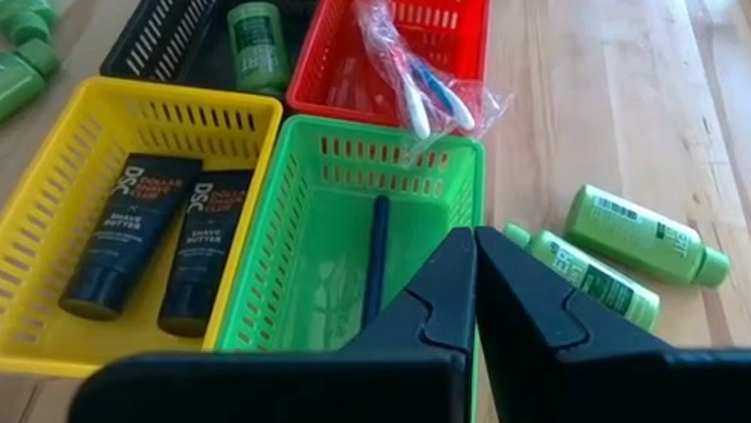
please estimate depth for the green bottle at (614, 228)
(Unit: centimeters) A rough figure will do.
30 centimeters

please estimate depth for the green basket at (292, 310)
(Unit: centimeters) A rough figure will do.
28 centimeters

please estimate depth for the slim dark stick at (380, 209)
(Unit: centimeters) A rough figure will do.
31 centimeters

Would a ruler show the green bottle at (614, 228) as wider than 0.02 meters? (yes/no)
yes

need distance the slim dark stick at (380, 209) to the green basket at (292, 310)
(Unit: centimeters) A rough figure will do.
8 centimeters

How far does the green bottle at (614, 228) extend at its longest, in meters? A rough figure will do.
0.10 meters

